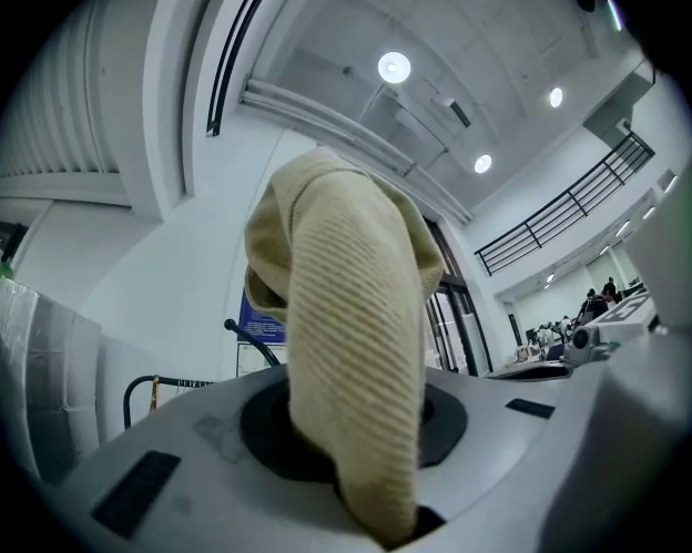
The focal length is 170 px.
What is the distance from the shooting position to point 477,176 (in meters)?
3.409

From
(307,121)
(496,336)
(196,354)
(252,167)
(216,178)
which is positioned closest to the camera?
(196,354)

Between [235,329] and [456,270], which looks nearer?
[235,329]

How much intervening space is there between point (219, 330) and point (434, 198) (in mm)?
4689

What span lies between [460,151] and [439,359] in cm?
436.0

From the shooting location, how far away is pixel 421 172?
3020 millimetres

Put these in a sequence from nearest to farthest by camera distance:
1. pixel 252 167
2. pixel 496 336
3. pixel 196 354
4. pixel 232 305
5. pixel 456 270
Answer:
pixel 196 354 < pixel 232 305 < pixel 252 167 < pixel 496 336 < pixel 456 270

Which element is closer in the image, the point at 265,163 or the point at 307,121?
the point at 265,163

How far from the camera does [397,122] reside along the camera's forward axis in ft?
8.068

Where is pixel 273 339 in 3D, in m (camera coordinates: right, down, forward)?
(-0.366, 0.320, 0.778)

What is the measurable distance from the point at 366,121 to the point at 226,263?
3435mm

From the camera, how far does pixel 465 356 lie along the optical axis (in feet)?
6.962

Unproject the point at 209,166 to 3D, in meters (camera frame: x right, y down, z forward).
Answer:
(-1.140, -0.912, 1.004)

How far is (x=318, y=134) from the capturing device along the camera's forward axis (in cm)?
214.7

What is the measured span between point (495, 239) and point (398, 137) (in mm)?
3588

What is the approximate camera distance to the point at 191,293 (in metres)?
0.658

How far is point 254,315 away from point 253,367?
0.835 ft

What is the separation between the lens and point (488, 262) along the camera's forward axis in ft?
12.355

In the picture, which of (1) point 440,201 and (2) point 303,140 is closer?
(2) point 303,140

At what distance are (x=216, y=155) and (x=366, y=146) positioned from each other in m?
2.396

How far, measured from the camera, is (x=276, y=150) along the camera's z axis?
5.057 ft

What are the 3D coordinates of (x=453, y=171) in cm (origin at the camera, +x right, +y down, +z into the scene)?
(272.1, -267.1, 340.1)

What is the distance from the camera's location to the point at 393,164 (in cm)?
287.2
